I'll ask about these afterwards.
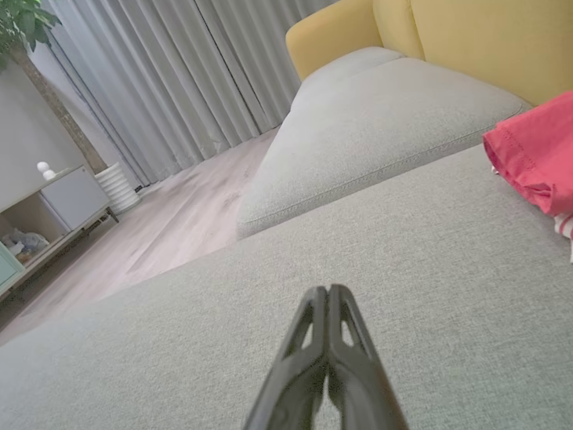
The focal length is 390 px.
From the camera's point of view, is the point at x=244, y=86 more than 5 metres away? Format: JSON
{"estimate": false}
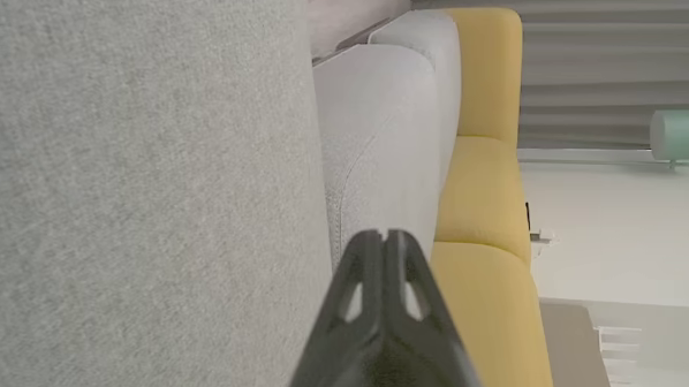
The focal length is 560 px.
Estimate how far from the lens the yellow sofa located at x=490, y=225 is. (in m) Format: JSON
{"estimate_m": 1.844}
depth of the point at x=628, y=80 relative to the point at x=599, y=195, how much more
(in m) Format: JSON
{"estimate_m": 0.520}
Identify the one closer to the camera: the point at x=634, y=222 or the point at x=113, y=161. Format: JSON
{"estimate": "point at x=113, y=161"}
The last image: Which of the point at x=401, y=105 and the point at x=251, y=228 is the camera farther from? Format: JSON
{"estimate": "point at x=401, y=105"}
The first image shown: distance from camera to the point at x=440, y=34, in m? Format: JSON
{"estimate_m": 1.142}
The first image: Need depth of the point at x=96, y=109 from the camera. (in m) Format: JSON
{"estimate_m": 3.903}
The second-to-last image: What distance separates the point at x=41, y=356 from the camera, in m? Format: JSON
{"estimate_m": 0.443}
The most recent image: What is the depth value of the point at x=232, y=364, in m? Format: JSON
{"estimate_m": 0.240}
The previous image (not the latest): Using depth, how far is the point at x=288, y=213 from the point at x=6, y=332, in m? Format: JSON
{"estimate_m": 2.003}
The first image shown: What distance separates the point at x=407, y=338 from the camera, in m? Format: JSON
{"estimate_m": 0.209}
